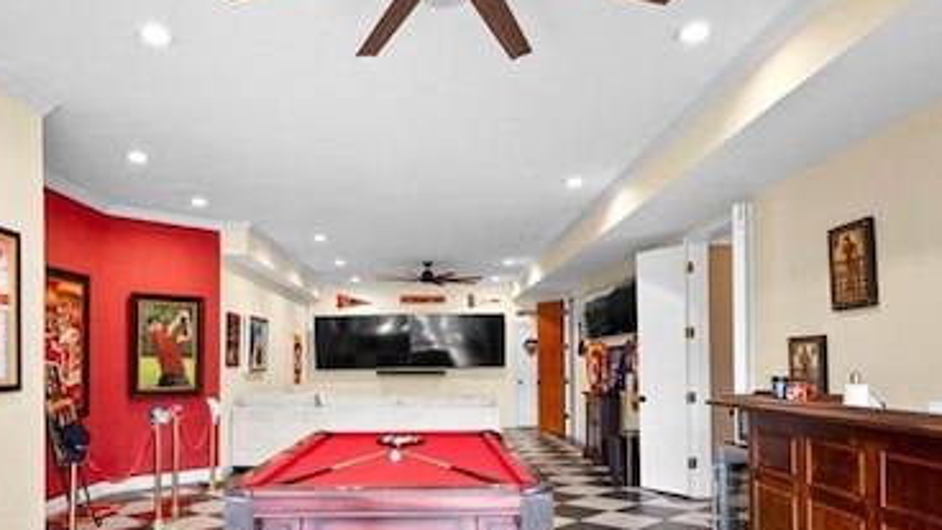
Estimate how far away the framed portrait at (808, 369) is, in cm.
381.4
